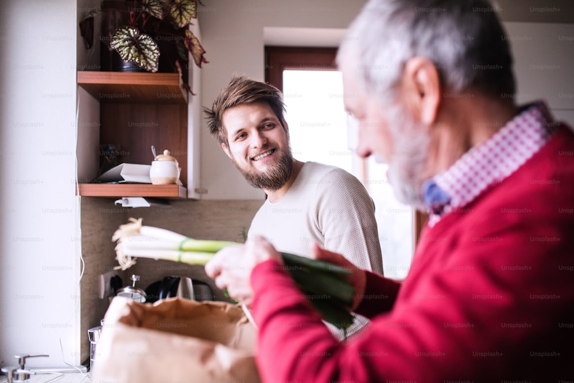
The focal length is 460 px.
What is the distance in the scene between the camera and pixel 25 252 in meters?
1.54

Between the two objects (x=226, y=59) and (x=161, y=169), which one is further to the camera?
(x=226, y=59)

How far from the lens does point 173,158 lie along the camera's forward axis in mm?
1749

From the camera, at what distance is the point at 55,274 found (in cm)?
154

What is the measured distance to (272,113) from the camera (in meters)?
1.65

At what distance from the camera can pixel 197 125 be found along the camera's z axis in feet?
7.16

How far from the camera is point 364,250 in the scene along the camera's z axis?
131 centimetres

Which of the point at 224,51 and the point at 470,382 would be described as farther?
the point at 224,51

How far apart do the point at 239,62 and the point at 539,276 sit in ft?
7.19

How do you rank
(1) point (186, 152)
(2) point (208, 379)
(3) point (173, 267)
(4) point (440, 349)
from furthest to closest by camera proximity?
(3) point (173, 267) > (1) point (186, 152) > (2) point (208, 379) > (4) point (440, 349)

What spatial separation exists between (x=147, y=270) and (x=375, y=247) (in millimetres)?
1481

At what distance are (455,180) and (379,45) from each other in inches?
7.9

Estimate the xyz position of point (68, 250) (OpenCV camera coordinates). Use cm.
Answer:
(-74, 20, 156)

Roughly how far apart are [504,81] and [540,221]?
204 millimetres

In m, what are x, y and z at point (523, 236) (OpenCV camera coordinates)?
(0.25, 0.05, 0.48)

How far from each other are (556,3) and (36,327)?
318cm

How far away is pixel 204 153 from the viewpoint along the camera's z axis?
2428 mm

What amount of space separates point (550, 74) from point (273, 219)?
6.14 feet

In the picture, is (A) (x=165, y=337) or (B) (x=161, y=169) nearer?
(A) (x=165, y=337)

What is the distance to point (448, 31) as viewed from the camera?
564 millimetres

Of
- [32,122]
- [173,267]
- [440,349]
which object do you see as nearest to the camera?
[440,349]

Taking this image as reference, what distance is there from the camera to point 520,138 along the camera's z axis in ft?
1.79

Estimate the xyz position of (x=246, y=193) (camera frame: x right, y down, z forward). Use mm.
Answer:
(-212, 12, 2400)
